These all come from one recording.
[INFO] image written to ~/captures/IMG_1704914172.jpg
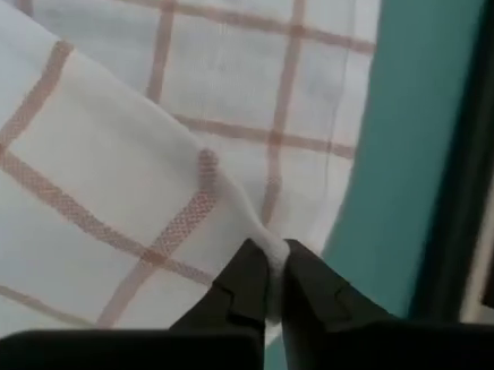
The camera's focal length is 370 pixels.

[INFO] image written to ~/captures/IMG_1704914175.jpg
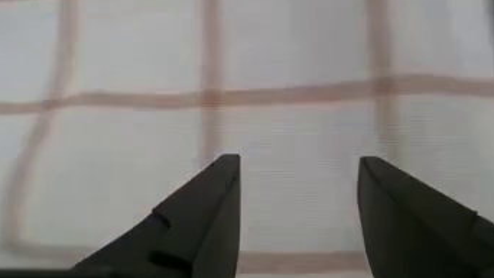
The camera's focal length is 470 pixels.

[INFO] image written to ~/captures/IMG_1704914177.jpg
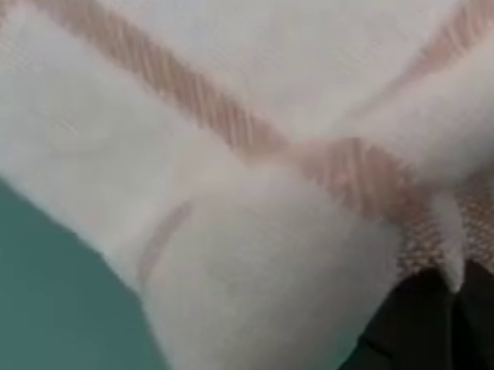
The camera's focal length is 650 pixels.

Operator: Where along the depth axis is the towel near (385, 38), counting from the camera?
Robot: approx. 9.9 centimetres
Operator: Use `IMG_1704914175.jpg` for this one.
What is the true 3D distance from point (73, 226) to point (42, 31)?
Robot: approx. 8.0 centimetres
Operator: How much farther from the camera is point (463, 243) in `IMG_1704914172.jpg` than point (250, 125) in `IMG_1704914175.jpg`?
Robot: 3.3 centimetres
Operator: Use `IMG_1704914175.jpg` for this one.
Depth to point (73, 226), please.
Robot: approx. 16.9 centimetres
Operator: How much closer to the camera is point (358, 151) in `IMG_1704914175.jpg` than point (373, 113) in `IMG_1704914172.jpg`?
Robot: 3.2 centimetres
